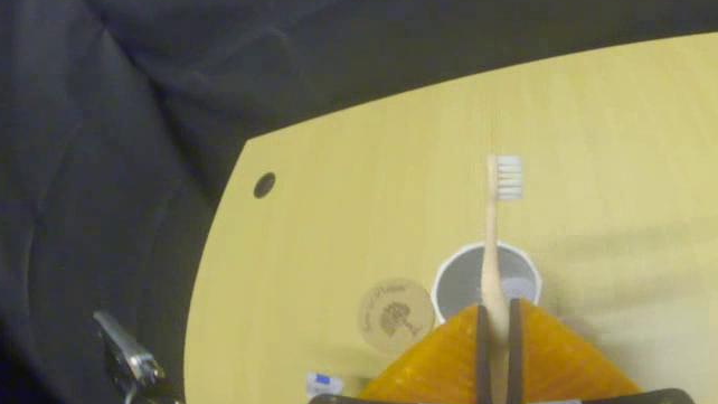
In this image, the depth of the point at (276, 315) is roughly 458 millimetres.
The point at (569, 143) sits 360 millimetres from the camera.
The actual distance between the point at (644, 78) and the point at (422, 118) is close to 320 millimetres.
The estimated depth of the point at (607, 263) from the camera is 268 millimetres.
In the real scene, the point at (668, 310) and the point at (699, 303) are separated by 30 millimetres, point to point.
